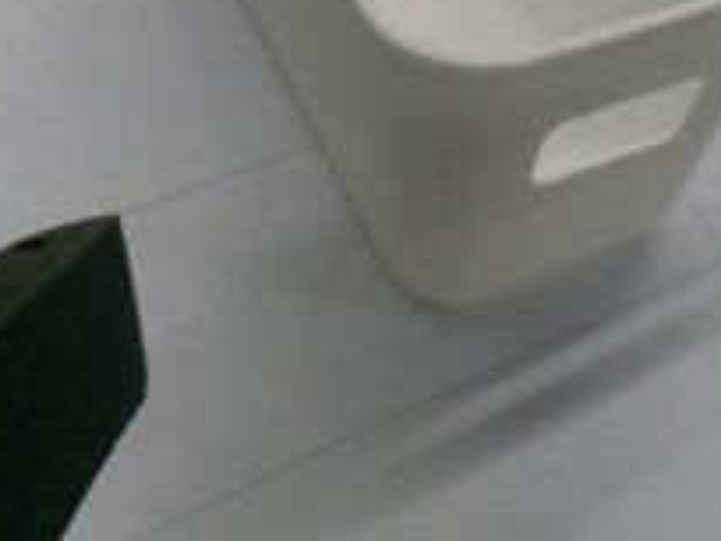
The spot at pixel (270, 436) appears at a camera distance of 19 cm.
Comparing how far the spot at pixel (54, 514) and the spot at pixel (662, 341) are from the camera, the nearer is the spot at pixel (54, 514).
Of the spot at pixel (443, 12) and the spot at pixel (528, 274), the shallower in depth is the spot at pixel (528, 274).
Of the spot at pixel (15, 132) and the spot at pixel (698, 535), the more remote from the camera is the spot at pixel (15, 132).
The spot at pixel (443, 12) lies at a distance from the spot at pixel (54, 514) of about 23 cm.
